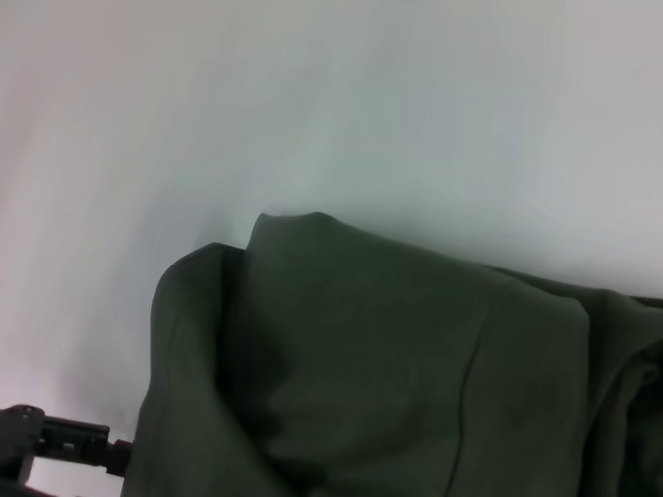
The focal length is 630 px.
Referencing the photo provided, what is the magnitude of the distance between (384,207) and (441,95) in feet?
0.226

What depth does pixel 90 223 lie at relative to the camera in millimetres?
453

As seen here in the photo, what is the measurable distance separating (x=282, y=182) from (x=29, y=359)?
227 millimetres

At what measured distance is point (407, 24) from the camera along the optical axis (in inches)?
14.61

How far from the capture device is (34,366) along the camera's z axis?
0.442 m

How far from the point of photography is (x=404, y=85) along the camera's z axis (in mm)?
359

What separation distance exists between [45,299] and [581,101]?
377 mm

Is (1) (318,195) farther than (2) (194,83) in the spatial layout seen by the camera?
No

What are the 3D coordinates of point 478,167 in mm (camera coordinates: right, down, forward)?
(72, -43, 322)

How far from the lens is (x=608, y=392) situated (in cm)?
24.6

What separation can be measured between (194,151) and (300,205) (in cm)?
10.2

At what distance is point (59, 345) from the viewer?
43.2 cm

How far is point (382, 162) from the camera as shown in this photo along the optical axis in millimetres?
352

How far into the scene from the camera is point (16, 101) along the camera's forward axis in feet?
1.831

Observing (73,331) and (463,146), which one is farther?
(73,331)

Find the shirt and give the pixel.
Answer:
[414,383]

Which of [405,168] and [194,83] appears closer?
[405,168]

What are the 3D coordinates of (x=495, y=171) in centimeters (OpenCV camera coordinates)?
(7.9, -4.0, 31.7)
